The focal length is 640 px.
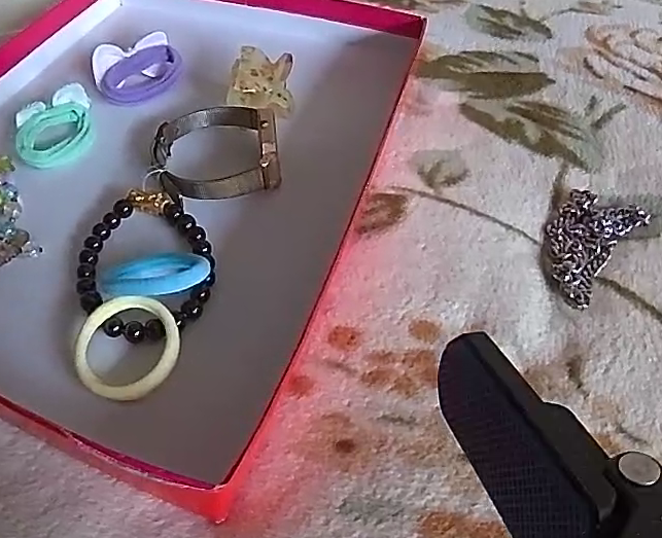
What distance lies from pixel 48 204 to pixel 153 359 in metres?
0.100

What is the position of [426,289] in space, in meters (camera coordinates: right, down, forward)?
(0.037, 0.009, 0.242)

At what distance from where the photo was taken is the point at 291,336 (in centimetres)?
21.9

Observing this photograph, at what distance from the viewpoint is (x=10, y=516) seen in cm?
17.0

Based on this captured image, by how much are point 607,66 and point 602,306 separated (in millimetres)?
193

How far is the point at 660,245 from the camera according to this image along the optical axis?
26.2 centimetres

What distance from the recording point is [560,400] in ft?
0.672

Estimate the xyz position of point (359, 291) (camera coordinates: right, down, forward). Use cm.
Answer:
(1.1, 0.9, 24.2)

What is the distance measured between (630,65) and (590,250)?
6.68 inches

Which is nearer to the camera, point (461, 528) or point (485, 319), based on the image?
point (461, 528)

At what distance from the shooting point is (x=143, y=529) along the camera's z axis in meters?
0.173

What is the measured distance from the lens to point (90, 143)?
289mm

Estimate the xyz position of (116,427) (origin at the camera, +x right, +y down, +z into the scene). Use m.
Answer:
(-0.067, 0.054, 0.194)

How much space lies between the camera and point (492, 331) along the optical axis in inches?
8.99

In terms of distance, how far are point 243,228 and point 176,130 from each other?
0.235ft

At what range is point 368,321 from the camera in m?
0.233

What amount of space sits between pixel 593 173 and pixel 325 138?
0.453 ft

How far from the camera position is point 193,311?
224 millimetres

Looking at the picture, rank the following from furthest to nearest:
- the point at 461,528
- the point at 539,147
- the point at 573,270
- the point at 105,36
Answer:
the point at 105,36 → the point at 539,147 → the point at 573,270 → the point at 461,528

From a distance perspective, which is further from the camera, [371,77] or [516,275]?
[371,77]

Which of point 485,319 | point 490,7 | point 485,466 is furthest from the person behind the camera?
point 490,7

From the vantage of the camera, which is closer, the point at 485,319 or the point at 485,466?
the point at 485,466

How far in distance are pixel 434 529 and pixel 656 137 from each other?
0.814 ft
